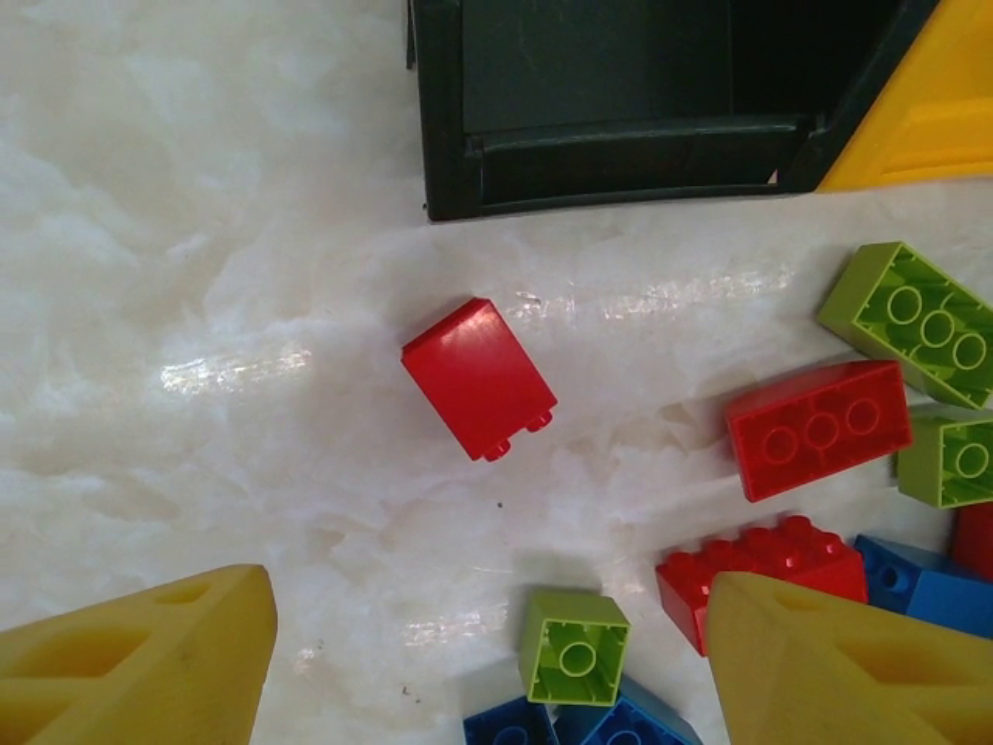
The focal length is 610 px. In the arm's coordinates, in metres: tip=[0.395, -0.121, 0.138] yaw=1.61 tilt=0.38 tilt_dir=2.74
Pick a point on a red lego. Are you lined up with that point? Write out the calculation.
Red lego: pixel (474, 371)
Going straight down, the gripper lands at: (431, 437)
Gap right in the image ≈ 0.011 m
Gap up in the image ≈ 0.027 m
Image right, in the arm's axes = (cos(yaw), sin(yaw)) = (cos(1.61), sin(1.61)) = (-0.039, 0.999)
Image up, in the arm's axes = (-sin(yaw), cos(yaw)) = (-0.999, -0.039)
Move = gap right × image right + gap up × image up = 0.011 × (-0.039, 0.999) + 0.027 × (-0.999, -0.039) = (-0.027, 0.010) m
New position = tip + move = (0.395, -0.121) + (-0.027, 0.010) = (0.368, -0.111) m
Distance to move = √((-0.027)² + 0.010²) = 0.029 m
Lined up (within 0.02 m)? 0.029 ≥ 0.02, so no
